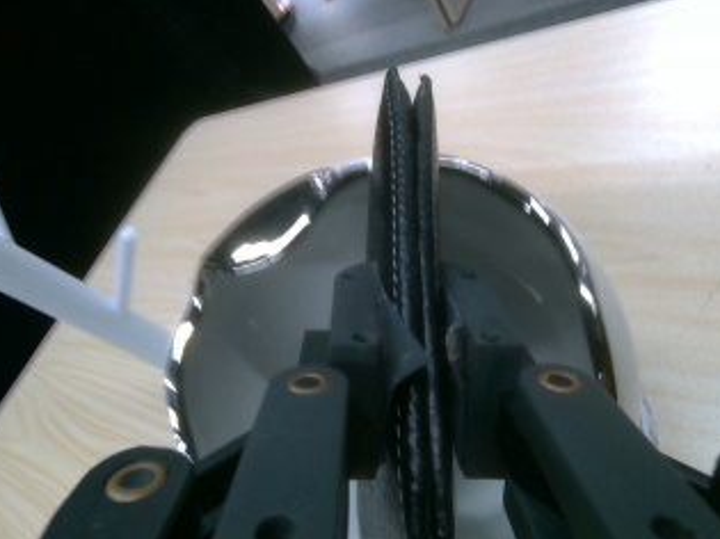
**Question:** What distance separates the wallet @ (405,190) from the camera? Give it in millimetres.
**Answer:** 111 millimetres.

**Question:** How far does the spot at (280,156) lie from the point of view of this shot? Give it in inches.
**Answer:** 16.7 inches.

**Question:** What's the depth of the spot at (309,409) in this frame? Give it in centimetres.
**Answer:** 6.5 centimetres.

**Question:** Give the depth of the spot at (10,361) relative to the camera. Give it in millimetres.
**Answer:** 599 millimetres.

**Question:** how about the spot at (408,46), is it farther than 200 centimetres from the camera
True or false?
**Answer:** False.

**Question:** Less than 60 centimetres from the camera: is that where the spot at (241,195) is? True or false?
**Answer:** True.

